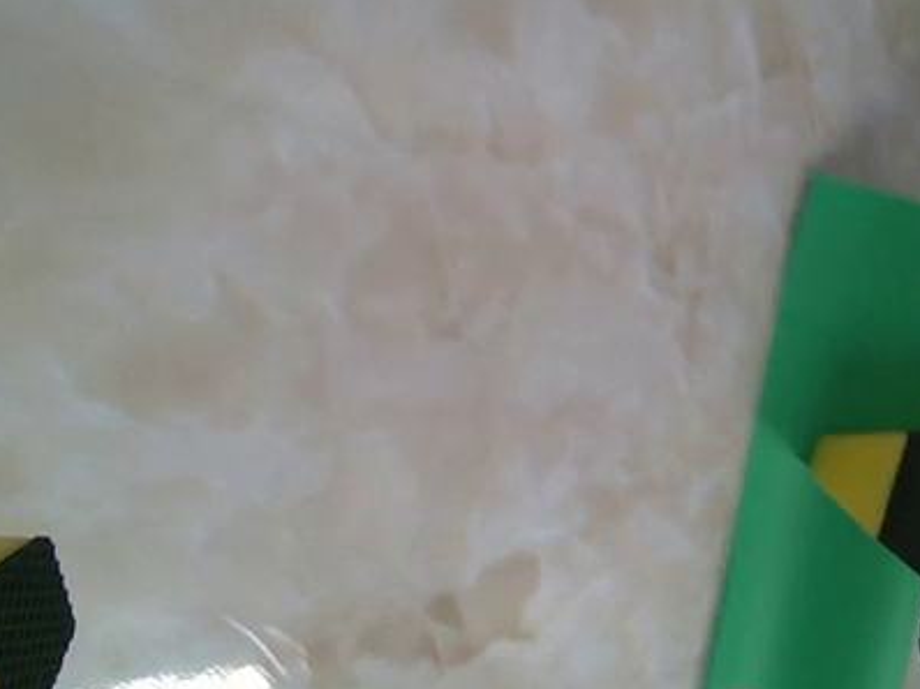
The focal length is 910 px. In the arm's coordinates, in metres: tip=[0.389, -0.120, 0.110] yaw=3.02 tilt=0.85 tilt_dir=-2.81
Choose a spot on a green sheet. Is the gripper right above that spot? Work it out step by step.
Green sheet: pixel (891, 278)
Going straight down, the gripper lands at: (110, 405)
Offset right in the image ≈ 0.260 m
Offset up in the image ≈ 0.001 m
Image right, in the arm's axes = (cos(yaw), sin(yaw)) = (cos(3.02), sin(3.02)) = (-0.993, 0.121)
Image up, in the arm's axes = (-sin(yaw), cos(yaw)) = (-0.121, -0.993)
Move = offset right * image right + offset up * image up = 0.260 * (-0.993, 0.121) + 0.001 * (-0.121, -0.993) = (-0.258, 0.030) m
Target = tip + move = (0.389, -0.120) + (-0.258, 0.030) = (0.131, -0.090) m
Length of the move = sqrt((-0.258)^2 + 0.030^2) = 0.260 m
Lined up (within 0.02 m)? 0.260 >= 0.02, so no
